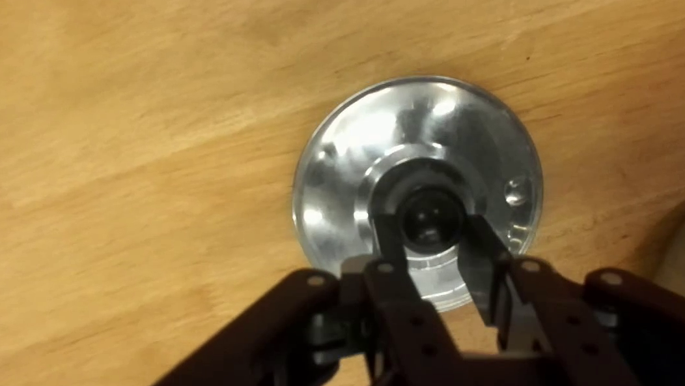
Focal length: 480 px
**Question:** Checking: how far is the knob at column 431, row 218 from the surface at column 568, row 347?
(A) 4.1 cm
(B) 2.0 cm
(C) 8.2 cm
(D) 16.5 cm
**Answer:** (C)

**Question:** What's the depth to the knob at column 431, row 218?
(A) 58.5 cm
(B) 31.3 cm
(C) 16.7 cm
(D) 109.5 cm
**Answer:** (C)

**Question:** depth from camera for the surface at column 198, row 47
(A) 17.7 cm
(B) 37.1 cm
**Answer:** (A)

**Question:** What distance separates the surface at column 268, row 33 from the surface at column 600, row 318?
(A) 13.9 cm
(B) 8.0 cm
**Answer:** (A)

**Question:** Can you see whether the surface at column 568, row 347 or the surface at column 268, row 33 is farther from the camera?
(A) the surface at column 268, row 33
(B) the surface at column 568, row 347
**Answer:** (A)

